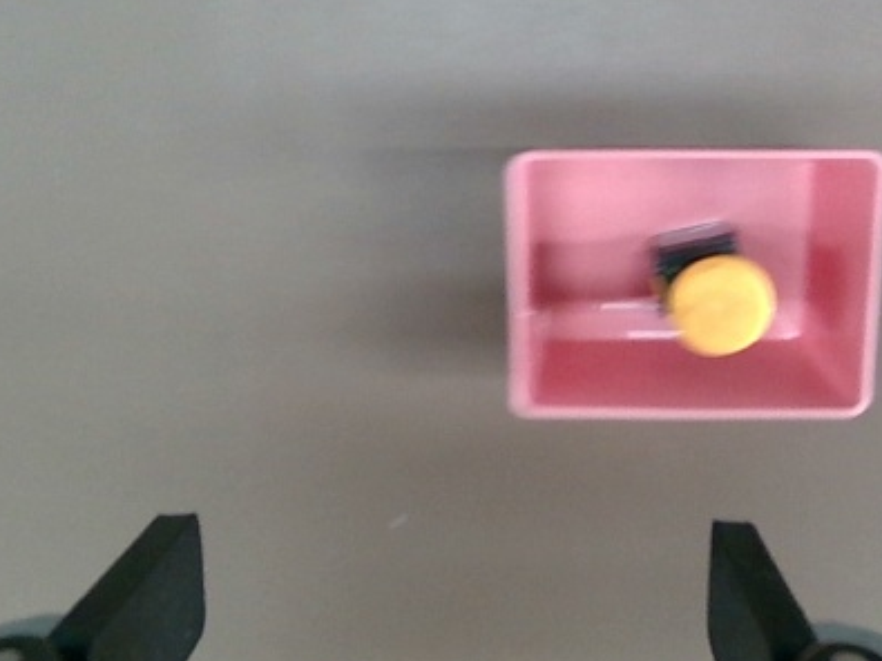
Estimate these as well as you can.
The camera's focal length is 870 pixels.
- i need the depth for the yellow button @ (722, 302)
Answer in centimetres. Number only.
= 33.1
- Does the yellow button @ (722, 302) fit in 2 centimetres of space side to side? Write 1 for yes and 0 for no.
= 0
